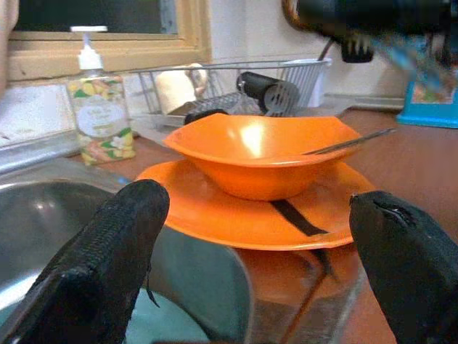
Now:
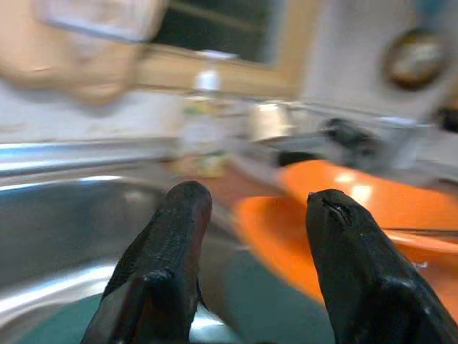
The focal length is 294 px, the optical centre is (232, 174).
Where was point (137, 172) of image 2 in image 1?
[40, 172]
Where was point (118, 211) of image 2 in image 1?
[29, 217]
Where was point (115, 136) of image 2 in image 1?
[8, 142]
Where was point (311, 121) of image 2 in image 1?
[227, 81]
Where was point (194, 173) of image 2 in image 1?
[102, 160]
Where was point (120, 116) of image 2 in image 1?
[7, 119]
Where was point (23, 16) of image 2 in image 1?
out of view
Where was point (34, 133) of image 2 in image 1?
out of view
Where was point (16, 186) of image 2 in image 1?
out of view
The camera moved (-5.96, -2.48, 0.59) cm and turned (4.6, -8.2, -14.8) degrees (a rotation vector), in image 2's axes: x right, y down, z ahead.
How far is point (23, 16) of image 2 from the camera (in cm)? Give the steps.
Same point in image 1: out of view, so can't triangulate
Estimated depth ~ 34.3 cm
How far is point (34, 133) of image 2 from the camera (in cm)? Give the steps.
Same point in image 1: out of view, so can't triangulate
Estimated depth ~ 39.7 cm
